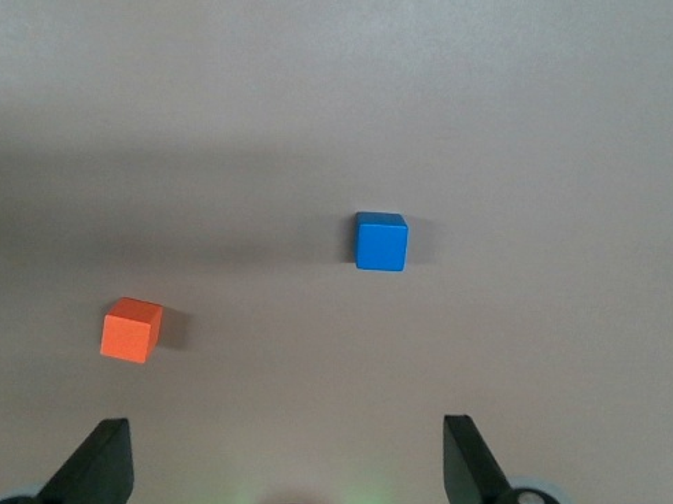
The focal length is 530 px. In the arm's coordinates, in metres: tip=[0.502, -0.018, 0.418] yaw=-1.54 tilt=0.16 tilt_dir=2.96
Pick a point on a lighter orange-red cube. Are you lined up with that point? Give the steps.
Lighter orange-red cube: at (130, 328)
Where the gripper would land: (321, 180)
Error right in the image ≈ -0.205 m
Error up in the image ≈ -0.150 m
Image right, in the arm's axes = (cos(yaw), sin(yaw)) = (cos(-1.54), sin(-1.54)) = (0.031, -1.000)
Image up, in the arm's axes = (-sin(yaw), cos(yaw)) = (1.000, 0.031)
Move = error right × image right + error up × image up = -0.205 × (0.031, -1.000) + (-0.150) × (1.000, 0.031) = (-0.156, 0.200) m
New position = tip + move = (0.502, -0.018) + (-0.156, 0.200) = (0.346, 0.182) m
Distance to move = √((-0.156)² + 0.200²) = 0.254 m
Lined up (within 0.02 m)? 0.254 ≥ 0.02, so no
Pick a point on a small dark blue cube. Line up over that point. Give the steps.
Small dark blue cube: at (383, 241)
Where the gripper would land: (321, 180)
Error right in the image ≈ 0.062 m
Error up in the image ≈ -0.054 m
Image right, in the arm's axes = (cos(yaw), sin(yaw)) = (cos(-1.54), sin(-1.54)) = (0.031, -1.000)
Image up, in the arm's axes = (-sin(yaw), cos(yaw)) = (1.000, 0.031)
Move = error right × image right + error up × image up = 0.062 × (0.031, -1.000) + (-0.054) × (1.000, 0.031) = (-0.052, -0.064) m
New position = tip + move = (0.502, -0.018) + (-0.052, -0.064) = (0.450, -0.082) m
Distance to move = √((-0.052)² + (-0.064)²) = 0.082 m
Lined up to begin with (within 0.02 m)? 0.082 ≥ 0.02, so no
